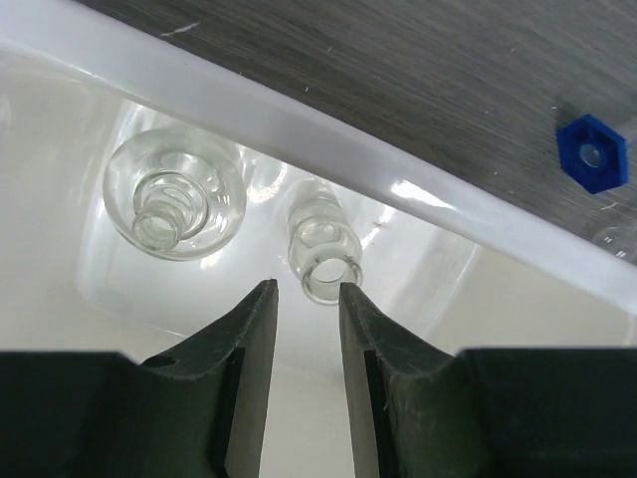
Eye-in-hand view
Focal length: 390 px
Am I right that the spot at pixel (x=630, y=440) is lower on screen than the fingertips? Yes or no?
Yes.
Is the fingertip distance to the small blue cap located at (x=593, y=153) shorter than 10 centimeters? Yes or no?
No.
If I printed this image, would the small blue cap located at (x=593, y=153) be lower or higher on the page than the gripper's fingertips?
Higher.
